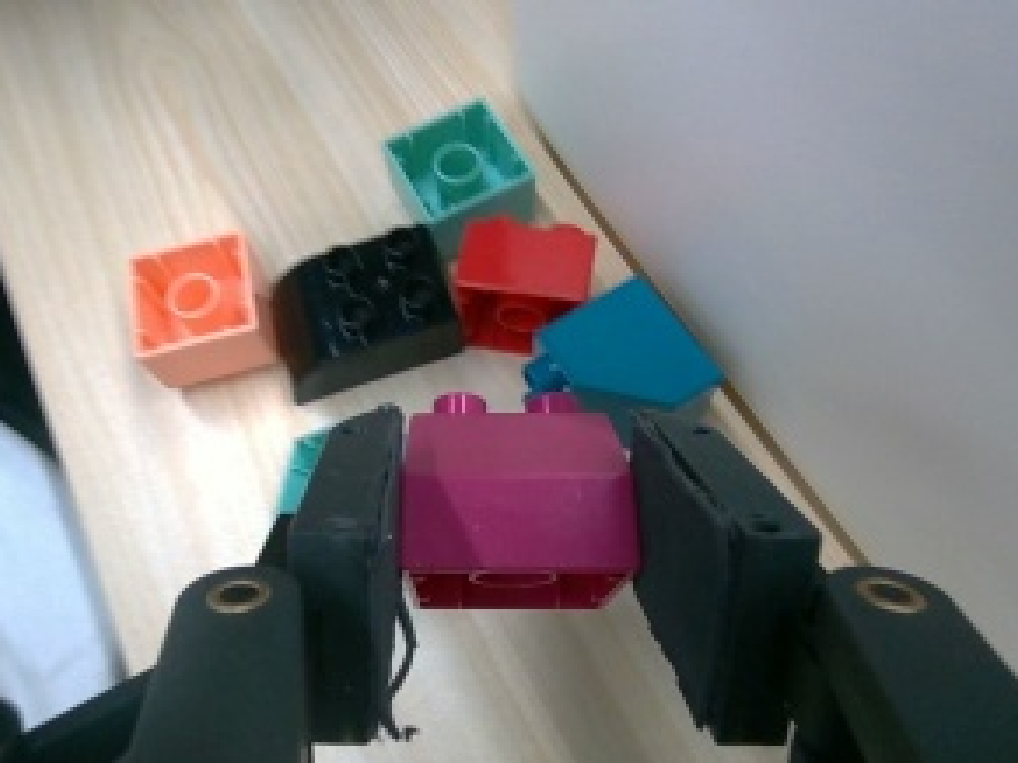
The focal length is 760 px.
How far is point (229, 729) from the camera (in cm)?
5.4
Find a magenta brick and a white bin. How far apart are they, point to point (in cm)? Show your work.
Magenta brick: pixel (515, 502), depth ≈ 10.1 cm
White bin: pixel (897, 225), depth ≈ 11.4 cm
Gap in the image plane ≈ 7.1 cm
Depth gap = 11.4 − 10.1 = 1.3 cm
Straight-line distance = √(gap in the image plane² + depth gap²) = √(7.1² + 1.3²) = 7.2 cm
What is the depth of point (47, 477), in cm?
24.6
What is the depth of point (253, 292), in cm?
19.5
